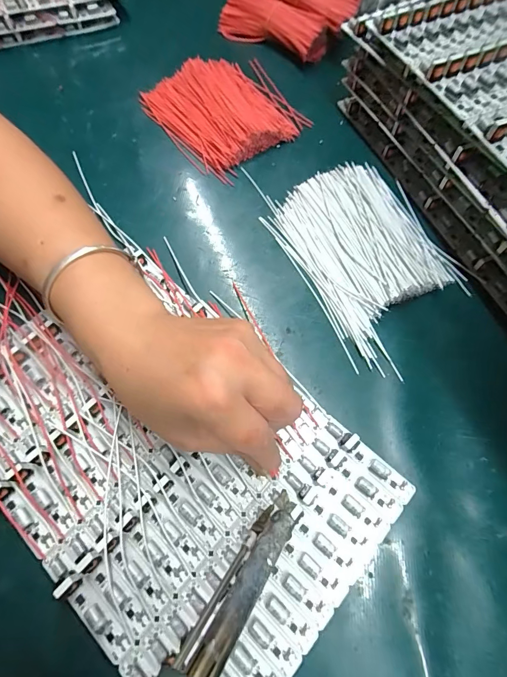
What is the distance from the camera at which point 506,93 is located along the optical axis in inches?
11.00

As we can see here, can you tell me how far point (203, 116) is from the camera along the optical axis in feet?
1.25

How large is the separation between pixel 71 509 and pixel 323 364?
202mm

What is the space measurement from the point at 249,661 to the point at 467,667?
0.12 metres

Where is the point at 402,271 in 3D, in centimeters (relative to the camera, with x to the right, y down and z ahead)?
(12.6, -5.6, 29.3)

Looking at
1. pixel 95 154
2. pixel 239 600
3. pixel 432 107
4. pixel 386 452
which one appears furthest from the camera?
pixel 95 154

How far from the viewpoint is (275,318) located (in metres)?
0.29

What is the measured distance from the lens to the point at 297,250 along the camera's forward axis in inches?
12.44

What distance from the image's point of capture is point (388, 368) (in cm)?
27.1

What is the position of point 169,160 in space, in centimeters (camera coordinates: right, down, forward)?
(-8.8, -18.6, 36.4)

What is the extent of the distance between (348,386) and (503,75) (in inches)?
11.10

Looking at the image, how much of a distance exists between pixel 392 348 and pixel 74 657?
286 millimetres

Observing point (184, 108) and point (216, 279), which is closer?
point (216, 279)

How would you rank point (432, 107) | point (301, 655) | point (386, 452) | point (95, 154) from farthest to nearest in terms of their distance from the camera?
point (95, 154) > point (432, 107) > point (386, 452) > point (301, 655)

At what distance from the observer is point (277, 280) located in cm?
30.7

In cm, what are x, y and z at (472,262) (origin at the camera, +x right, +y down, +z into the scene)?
(19.4, -6.7, 31.0)

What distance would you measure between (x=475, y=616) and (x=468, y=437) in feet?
0.35

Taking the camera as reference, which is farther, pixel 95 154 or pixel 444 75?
pixel 95 154

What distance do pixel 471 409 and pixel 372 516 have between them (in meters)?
0.11

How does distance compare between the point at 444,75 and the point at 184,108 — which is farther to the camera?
the point at 184,108

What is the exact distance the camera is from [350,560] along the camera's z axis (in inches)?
8.60

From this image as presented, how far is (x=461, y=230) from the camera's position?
0.32 metres

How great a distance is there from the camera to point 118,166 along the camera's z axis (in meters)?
0.36
